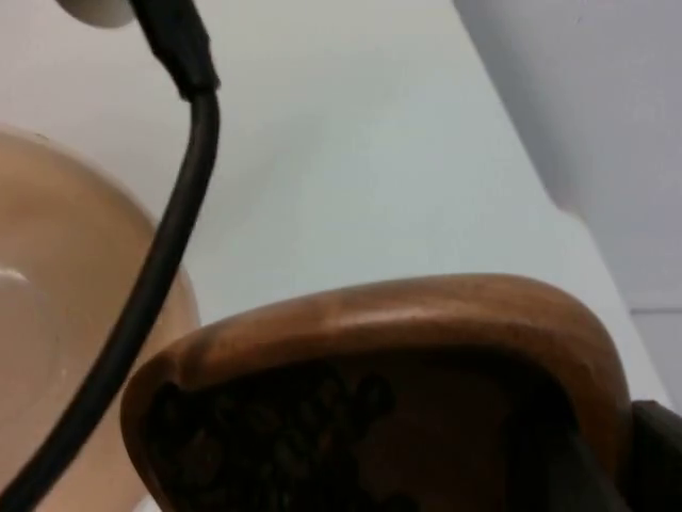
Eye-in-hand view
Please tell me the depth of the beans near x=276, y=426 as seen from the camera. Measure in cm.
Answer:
13.5 centimeters
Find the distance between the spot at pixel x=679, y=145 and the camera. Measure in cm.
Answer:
52.1 centimeters
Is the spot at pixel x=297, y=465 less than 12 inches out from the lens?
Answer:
yep
